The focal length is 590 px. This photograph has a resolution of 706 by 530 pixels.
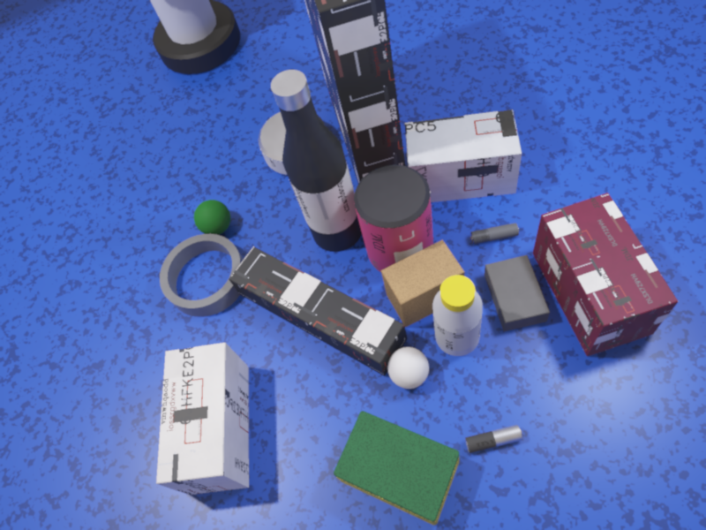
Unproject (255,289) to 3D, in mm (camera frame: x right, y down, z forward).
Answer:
(-103, 26, 619)

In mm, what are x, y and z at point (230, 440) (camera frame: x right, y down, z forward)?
(-111, 159, 532)

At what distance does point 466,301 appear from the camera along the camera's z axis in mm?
506

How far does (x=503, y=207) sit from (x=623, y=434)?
0.877 ft

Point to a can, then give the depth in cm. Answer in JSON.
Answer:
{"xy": [394, 214], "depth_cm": 55.4}

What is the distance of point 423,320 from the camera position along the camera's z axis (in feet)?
2.023

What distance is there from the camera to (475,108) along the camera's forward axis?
742 mm

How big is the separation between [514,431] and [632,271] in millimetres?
178

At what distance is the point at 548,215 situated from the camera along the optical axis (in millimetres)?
565

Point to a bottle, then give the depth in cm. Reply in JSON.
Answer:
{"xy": [457, 316], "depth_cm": 52.1}

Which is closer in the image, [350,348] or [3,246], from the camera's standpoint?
[350,348]

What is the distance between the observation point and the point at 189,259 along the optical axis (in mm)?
697

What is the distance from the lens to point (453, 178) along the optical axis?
2.118 ft

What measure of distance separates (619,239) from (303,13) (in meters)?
0.585

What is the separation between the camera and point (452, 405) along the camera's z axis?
22.43 inches

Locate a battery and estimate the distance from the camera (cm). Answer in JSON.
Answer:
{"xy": [494, 233], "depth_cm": 63.7}

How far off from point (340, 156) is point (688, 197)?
386mm

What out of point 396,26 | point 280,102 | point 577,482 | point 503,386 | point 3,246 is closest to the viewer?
point 280,102

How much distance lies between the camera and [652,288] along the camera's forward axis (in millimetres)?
514

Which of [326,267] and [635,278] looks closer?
[635,278]
